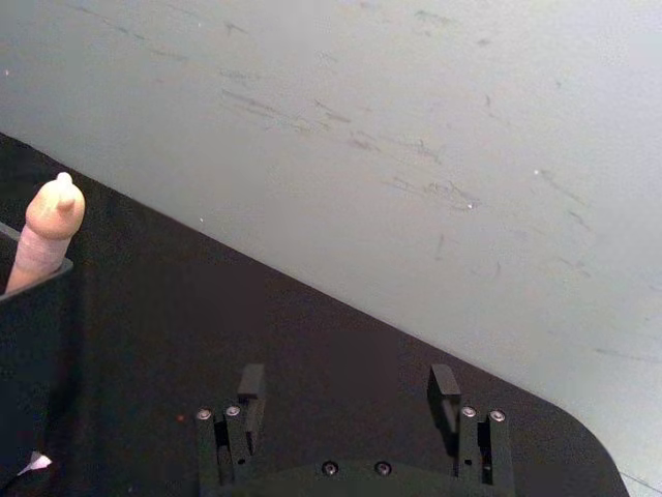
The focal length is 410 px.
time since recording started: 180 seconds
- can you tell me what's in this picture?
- a robot gripper is over a dark surface next to a scuffed pale grey area, with a beige knobbed object sticking out of a black container on the left.
- Camera-to-spot at (x=510, y=362) range (mm)? Roughly is fine. Return JSON.
- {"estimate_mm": 431}
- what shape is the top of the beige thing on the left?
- it's rounded and bulbous with little knobs sticking out.
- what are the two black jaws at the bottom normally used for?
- gripping and picking things up
- Please report the distance between the lens and the spot at (x=83, y=242). Answer in mm. Roughly is fine. Return JSON.
- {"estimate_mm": 379}
- If I drew a straight line from the spot at (x=352, y=262) to the point at (x=32, y=362), how long would it be (mm)? Roughly is fine. Return JSON.
- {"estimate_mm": 311}
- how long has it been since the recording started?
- 180 seconds
- If you measured from the camera, how much farther would the spot at (x=382, y=158) be than the point at (x=32, y=362) (mm)? Roughly is fine. Return JSON.
- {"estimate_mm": 222}
